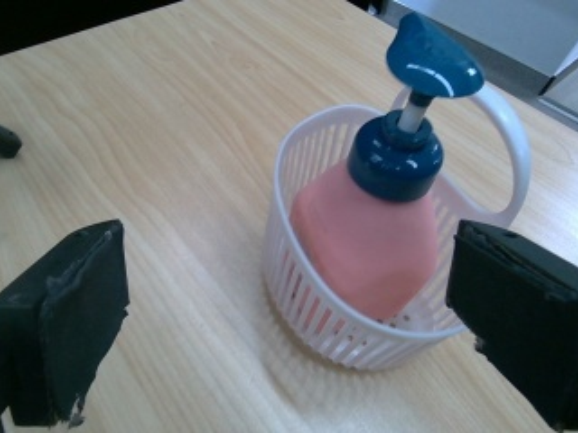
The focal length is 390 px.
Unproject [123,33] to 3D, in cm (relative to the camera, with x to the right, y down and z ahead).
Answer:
(-19.1, -21.2, 43.6)

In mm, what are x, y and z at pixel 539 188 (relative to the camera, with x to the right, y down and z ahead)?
(211, -24, 353)

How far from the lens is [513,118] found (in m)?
0.169

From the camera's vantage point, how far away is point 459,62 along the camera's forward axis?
0.138 meters

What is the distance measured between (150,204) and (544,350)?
0.273 metres

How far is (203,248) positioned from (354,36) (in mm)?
337

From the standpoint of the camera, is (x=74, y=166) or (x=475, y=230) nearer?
(x=475, y=230)

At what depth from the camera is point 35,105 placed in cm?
35.0

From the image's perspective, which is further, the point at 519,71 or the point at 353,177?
the point at 519,71

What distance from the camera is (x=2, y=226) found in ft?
0.889

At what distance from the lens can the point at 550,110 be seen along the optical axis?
1.465m

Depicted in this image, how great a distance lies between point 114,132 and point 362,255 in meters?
0.262

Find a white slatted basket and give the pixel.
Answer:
(304, 296)

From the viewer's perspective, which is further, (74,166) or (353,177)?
(74,166)

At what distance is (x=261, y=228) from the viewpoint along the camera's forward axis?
296mm

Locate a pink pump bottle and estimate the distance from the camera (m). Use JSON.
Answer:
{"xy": [367, 235], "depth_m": 0.180}

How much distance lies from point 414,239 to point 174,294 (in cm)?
15.6

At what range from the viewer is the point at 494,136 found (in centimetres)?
38.9

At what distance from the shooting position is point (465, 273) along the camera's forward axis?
0.090 metres
